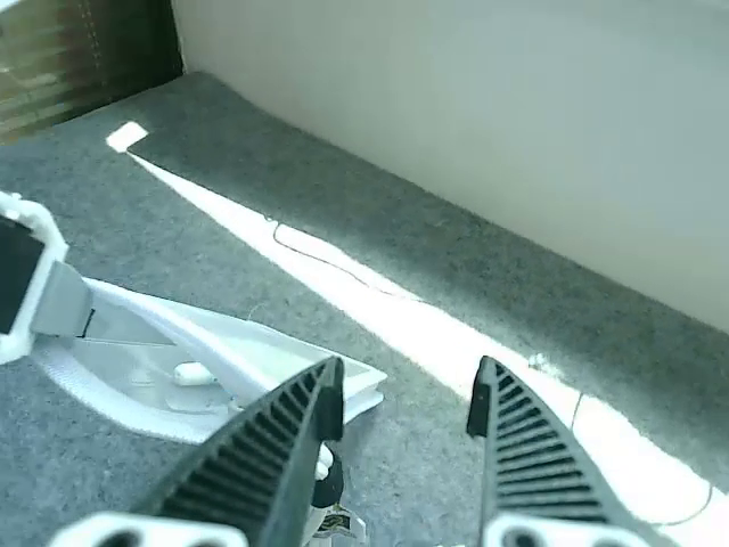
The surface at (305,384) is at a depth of 119 millimetres.
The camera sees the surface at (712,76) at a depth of 334 millimetres.
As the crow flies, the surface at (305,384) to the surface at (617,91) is 358 millimetres.
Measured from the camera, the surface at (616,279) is 472 millimetres away.
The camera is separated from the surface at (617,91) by 376 millimetres.
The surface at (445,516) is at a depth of 323 millimetres.
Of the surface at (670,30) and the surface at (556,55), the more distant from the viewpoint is the surface at (556,55).
